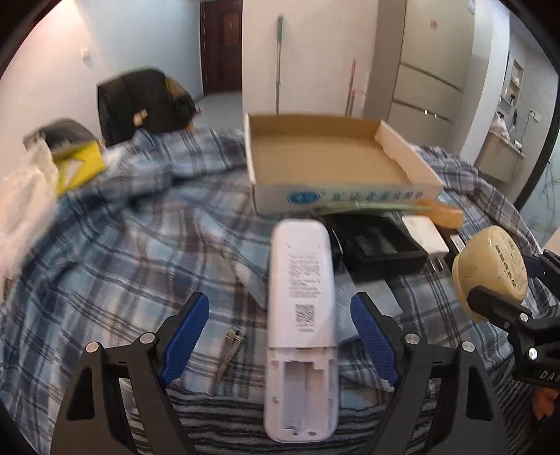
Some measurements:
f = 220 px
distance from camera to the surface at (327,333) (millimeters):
105
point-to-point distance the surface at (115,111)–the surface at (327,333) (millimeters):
1464
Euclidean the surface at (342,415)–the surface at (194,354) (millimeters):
104
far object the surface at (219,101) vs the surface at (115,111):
surface at (219,101)
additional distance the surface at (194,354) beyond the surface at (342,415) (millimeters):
33
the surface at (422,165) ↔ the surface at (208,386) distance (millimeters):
343
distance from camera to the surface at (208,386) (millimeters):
109
